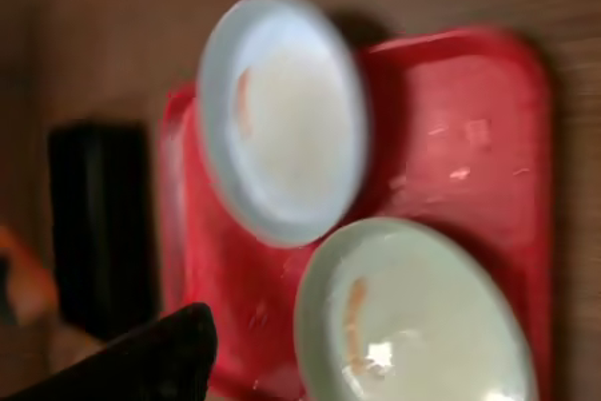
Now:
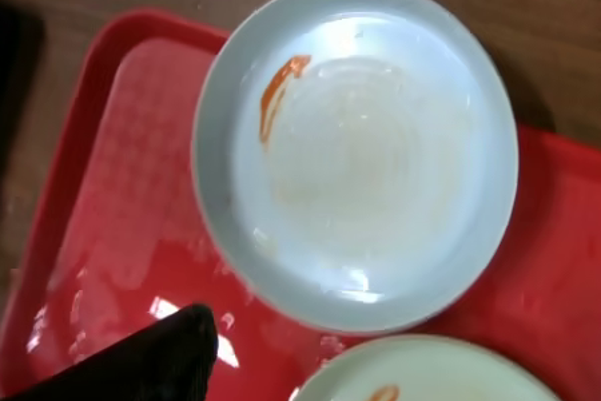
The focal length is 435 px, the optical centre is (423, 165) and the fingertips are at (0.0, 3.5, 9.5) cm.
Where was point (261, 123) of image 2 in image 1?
[242, 127]
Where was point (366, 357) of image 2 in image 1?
[333, 255]
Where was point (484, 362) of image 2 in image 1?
[403, 232]
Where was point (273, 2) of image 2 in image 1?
[208, 46]
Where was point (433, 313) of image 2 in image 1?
[344, 201]
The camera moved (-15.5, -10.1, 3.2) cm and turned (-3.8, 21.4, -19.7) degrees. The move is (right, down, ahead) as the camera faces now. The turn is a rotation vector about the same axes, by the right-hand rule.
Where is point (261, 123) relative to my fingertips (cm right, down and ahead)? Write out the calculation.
Match in image 1: (242, 127)
Lens distortion: small
Corrected for the turn = (242, 127) rotated by (3.8, -21.4, 19.7) degrees = (42, -26)
Shift in x = 42 - 261 = -219 px
Pixels from centre = 42 - 423 = -381 px
Depth = (focal length × move right - pixels from centre × move ahead) / shift = (435 × (-15.5) - (-381) × 3.2) / (-219) = (-6742.5 - (-1219.2)) / (-219) = -5523.3 / (-219) = 25.2 cm
Right of the camera = (x - centre x) × depth / focal length = (261 - 423) × 25.2 / 435 = -9.4 cm
Down from the camera = (y - centre y) × depth / focal length = (123 - 165) × 25.2 / 435 = -2.4 cm
Offset = (right, down, depth) - fingertips = (-9.4, -2.4, 25.2) - (0.0, 3.5, 9.5) = (-9.4, -5.9, 15.7) cm
Would the fingertips close on that exact spot? no
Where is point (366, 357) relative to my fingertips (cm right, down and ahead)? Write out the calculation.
Match in image 1: (333, 255)
Lens distortion: small
Corrected for the turn = (333, 255) rotated by (3.8, -21.4, 19.7) degrees = (118, 166)
Shift in x = 118 - 366 = -248 px
Pixels from centre = 118 - 423 = -305 px
Depth = (focal length × move right - pixels from centre × move ahead) / shift = (435 × (-15.5) - (-305) × 3.2) / (-248) = (-6742.5 - (-976)) / (-248) = -5766.5 / (-248) = 23.3 cm
Right of the camera = (x - centre x) × depth / focal length = (366 - 423) × 23.3 / 435 = -3.1 cm
Down from the camera = (y - centre y) × depth / focal length = (357 - 165) × 23.3 / 435 = 10.3 cm
Offset = (right, down, depth) - fingertips = (-3.1, 10.3, 23.3) - (0.0, 3.5, 9.5) = (-3.1, 6.8, 13.8) cm
Would the fingertips close on that exact spot? no
